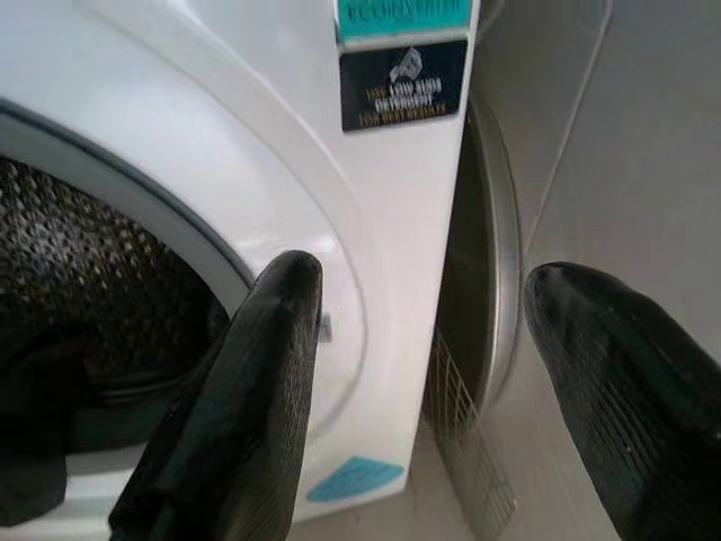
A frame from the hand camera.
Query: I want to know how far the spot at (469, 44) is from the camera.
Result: Looks like 17.2 centimeters.
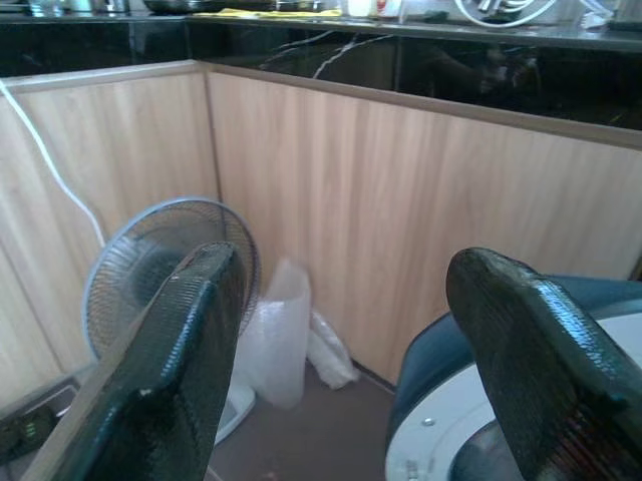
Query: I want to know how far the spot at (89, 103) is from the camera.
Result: Looks like 82.0 centimeters.
